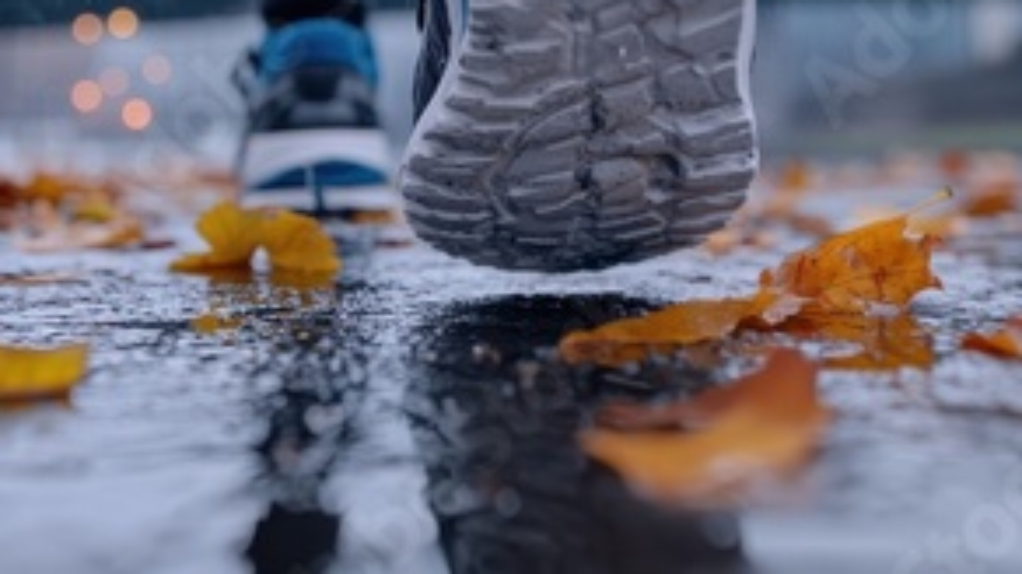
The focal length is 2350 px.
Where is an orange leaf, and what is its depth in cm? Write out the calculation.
Location: (715, 435)
Endpoints: (596, 460), (824, 407)
Size in pixels = √((824 − 596)² + (460 − 407)²) = 234 px
Physical size ≈ 6.6 cm
Distance = focal length × physical size ÷ size in pixels = 2350 × 6.6 ÷ 234 = 66.3 cm
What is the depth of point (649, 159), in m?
0.849
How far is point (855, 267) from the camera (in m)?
0.930
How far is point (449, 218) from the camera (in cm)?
87.6
